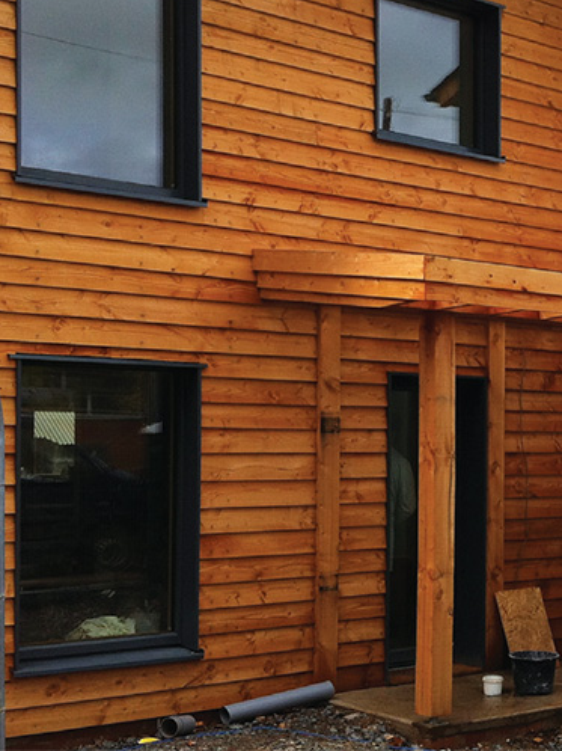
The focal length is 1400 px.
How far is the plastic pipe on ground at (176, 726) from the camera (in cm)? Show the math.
Endpoints: (157, 729), (196, 722)
True size ≈ 25.1 cm
Size in pixels = sqrt((196 - 157)^2 + (729 - 722)^2) = 40 px
Distance = focal length * true size / size in pixels = 1400 * 25.1 / 40 = 878.5 cm
